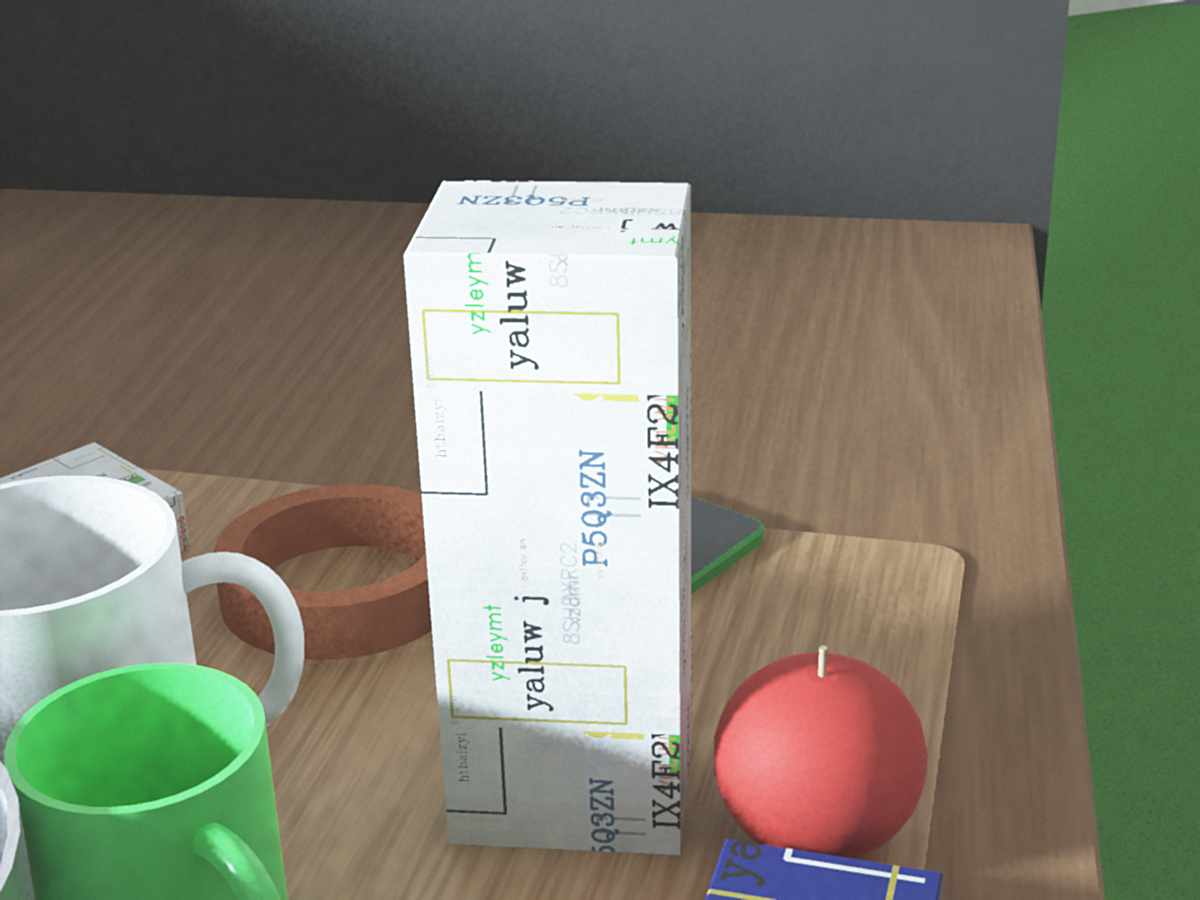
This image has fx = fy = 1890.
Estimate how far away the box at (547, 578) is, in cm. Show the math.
Physical size ≈ 21.8 cm
Opposite edges: (547, 182), (547, 848)
Size in pixels = 848 - 182 = 666 px
Depth = focal length · physical size / size in pixels = 1890 · 21.8 / 666 = 61.9 cm
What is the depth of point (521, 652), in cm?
59.0
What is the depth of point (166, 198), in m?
1.220
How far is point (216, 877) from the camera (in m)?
0.533
